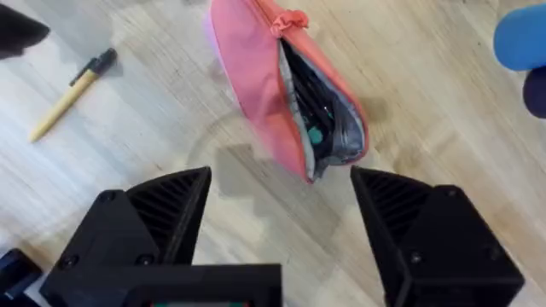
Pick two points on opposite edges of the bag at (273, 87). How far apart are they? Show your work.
Physical size ≈ 10.6 cm
Opposite edges: (240, 108), (324, 56)
Size in pixels = √((324 − 240)² + (108 − 56)²) = 99 px
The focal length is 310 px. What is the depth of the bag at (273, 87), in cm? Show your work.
Distance = focal length × physical size / size in pixels = 310 × 10.6 / 99 = 33.2 cm
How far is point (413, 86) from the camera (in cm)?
38.3
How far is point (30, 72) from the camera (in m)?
0.355
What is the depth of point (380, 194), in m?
0.151
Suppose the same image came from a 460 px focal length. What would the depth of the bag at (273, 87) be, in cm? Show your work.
Distance = focal length × physical size / size in pixels = 460 × 10.6 / 99 = 49.3 cm
